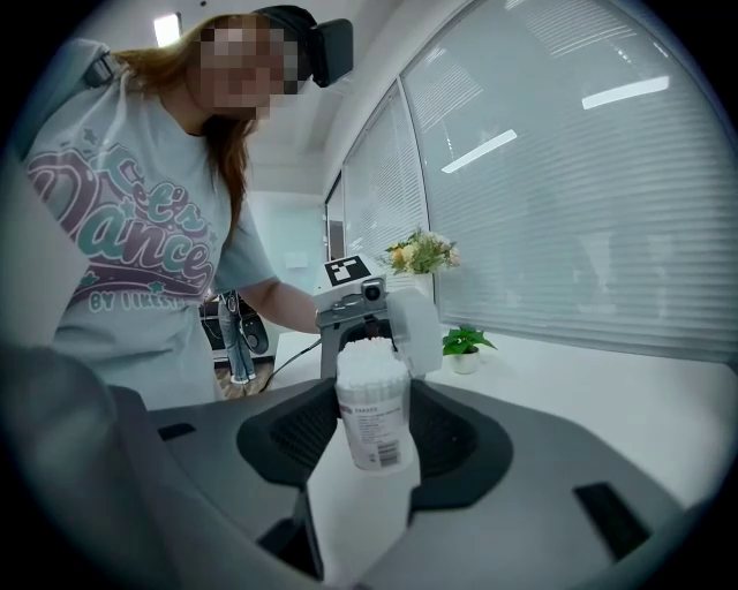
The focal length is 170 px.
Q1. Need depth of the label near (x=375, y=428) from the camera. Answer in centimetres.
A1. approx. 8 cm

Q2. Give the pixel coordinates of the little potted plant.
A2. (x=466, y=346)

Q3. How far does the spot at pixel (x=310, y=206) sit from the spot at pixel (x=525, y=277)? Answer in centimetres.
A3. approx. 282 cm

